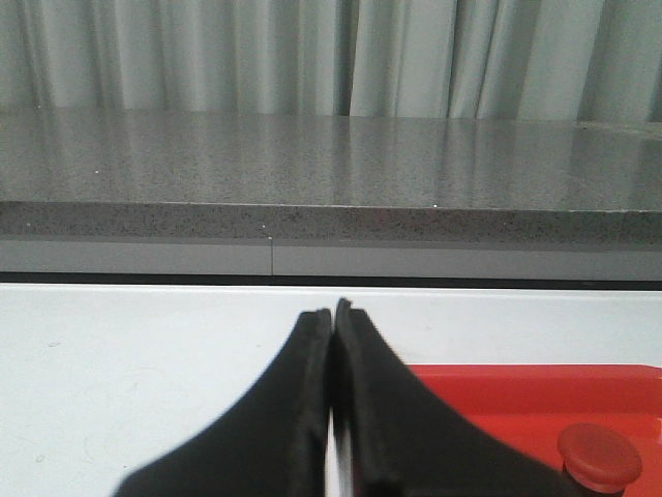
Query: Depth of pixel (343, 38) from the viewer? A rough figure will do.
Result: 1088 mm.
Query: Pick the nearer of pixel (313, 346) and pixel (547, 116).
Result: Pixel (313, 346).
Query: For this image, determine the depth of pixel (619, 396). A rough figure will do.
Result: 387 mm.
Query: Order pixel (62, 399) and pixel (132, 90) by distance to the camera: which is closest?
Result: Pixel (62, 399).
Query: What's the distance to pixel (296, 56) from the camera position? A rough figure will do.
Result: 1122 mm.
